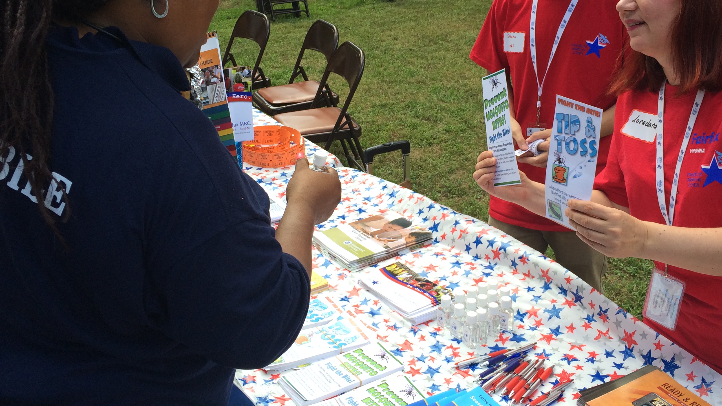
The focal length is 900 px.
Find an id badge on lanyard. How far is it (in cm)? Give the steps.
Location: (662, 282)
Edge pixels: (662, 324), (663, 83)
Size in the image = sqrt((663 - 662)^2 + (324 - 83)^2) = 241 px
True size: about 42.5 cm
Depth = focal length * true size / size in the image = 900 * 42.5 / 241 = 158.7 cm
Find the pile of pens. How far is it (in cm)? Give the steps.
Location: (517, 378)
Edge pixels: (460, 361), (559, 397)
Size in the image = sqrt((559 - 460)^2 + (397 - 361)^2) = 105 px
True size: about 17.5 cm
Depth = focal length * true size / size in the image = 900 * 17.5 / 105 = 150.0 cm
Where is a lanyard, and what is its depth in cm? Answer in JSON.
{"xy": [558, 31], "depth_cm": 210.5}
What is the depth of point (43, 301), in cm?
104.9
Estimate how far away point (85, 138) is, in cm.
102.5
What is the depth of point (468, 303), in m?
1.609
